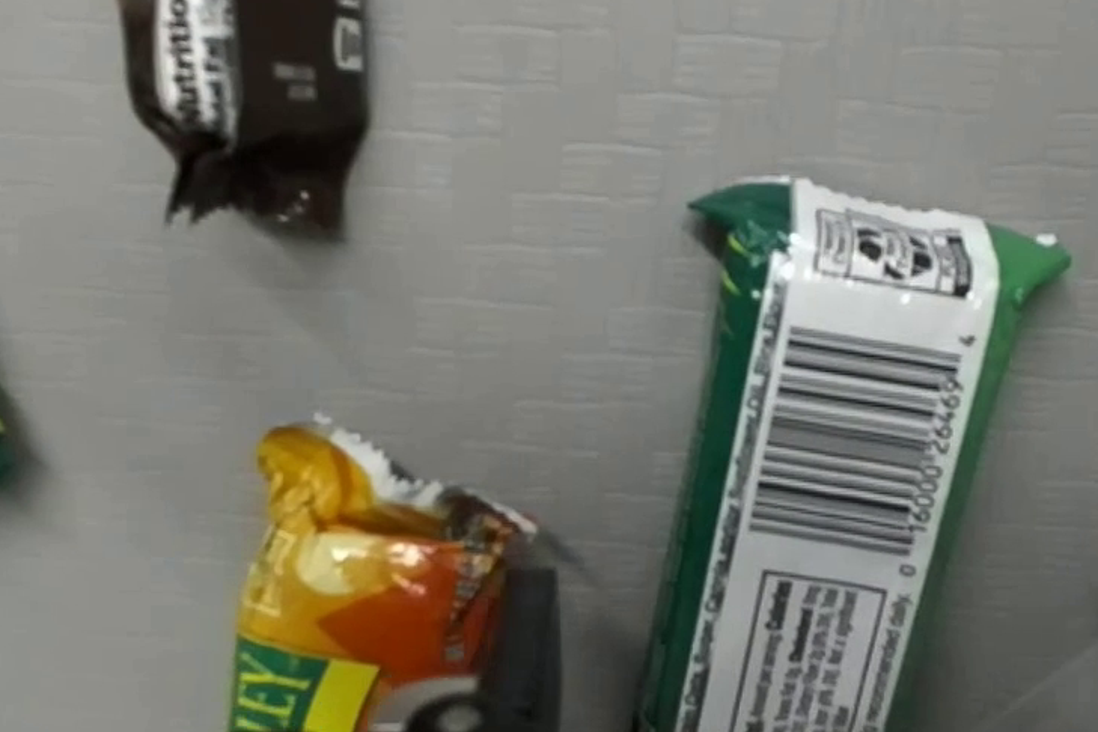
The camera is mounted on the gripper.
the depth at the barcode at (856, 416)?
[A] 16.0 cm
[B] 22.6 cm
A
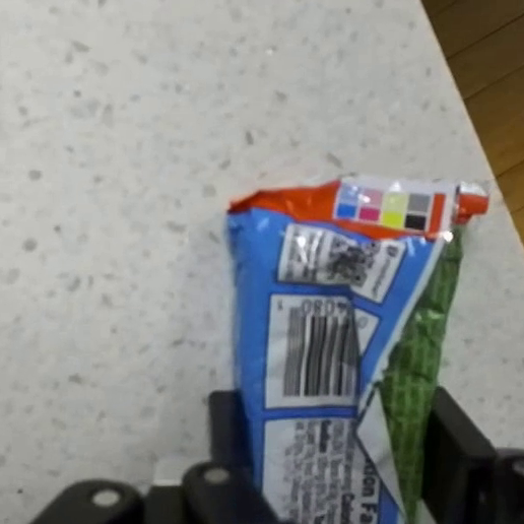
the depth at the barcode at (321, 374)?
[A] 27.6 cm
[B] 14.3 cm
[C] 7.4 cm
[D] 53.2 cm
B
